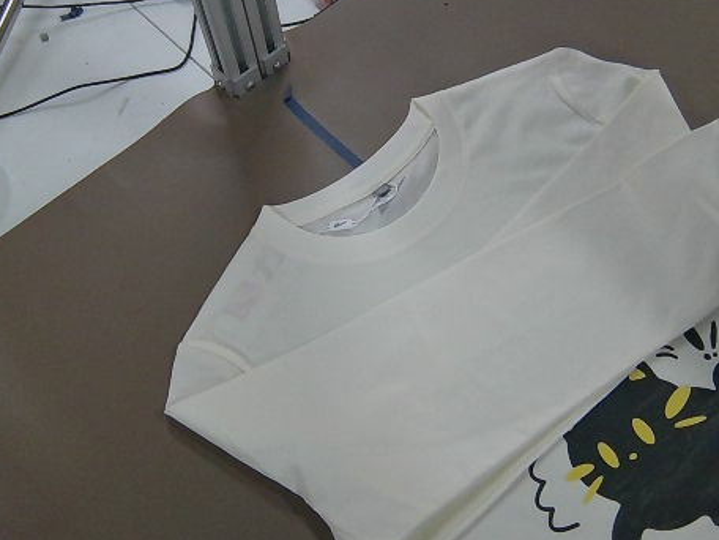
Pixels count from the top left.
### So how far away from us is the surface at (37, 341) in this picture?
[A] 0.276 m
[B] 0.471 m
[B]

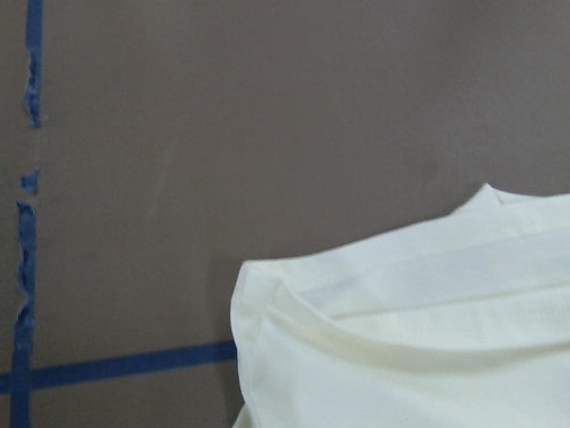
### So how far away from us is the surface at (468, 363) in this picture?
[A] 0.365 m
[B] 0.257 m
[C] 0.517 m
[B]

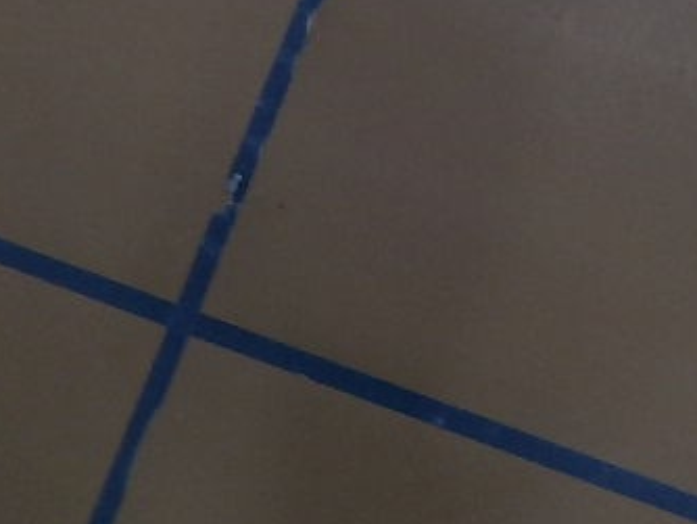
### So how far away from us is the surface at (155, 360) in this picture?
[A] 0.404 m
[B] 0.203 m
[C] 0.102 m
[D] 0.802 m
[A]

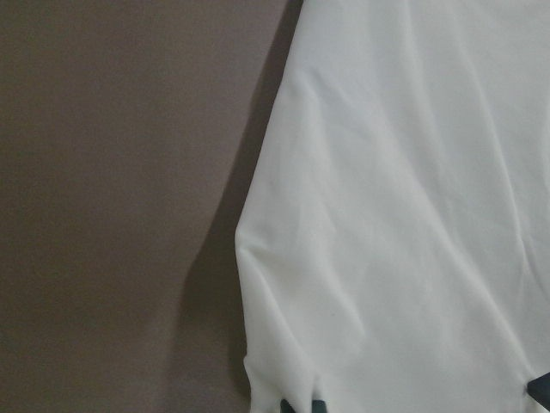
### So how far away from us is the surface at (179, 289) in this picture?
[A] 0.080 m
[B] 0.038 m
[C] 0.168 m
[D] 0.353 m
[C]

